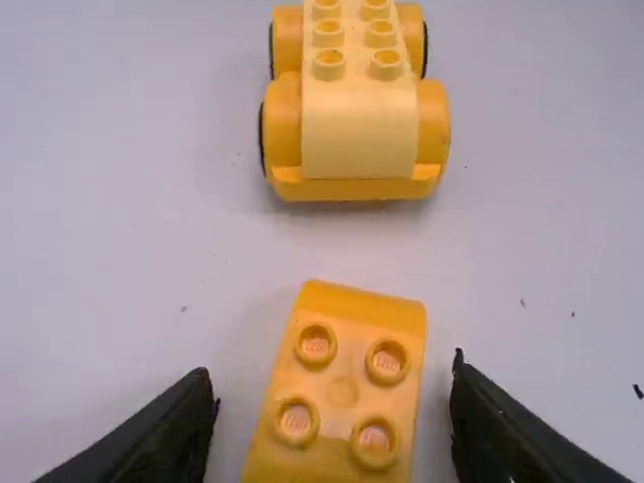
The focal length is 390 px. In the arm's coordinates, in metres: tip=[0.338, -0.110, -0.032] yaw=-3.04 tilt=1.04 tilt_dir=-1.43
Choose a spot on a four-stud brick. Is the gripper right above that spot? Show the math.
Four-stud brick: pixel (342, 390)
Going straight down, the gripper lands at: (332, 387)
Gap right in the picture ≈ 0.004 m
Gap up in the picture ≈ -0.004 m
Picture right, in the arm's axes = (cos(yaw), sin(yaw)) = (cos(-3.04), sin(-3.04)) = (-0.995, -0.101)
Picture up, in the arm's axes = (-sin(yaw), cos(yaw)) = (0.101, -0.995)
Move = gap right * picture right + gap up * picture up = 0.004 * (-0.995, -0.101) + (-0.004) * (0.101, -0.995) = (-0.004, 0.004) m
New position = tip + move = (0.338, -0.110) + (-0.004, 0.004) = (0.334, -0.106) m
Length of the move = sqrt((-0.004)^2 + 0.004^2) = 0.006 m
Lined up (within 0.02 m)? 0.006 < 0.02, so yes
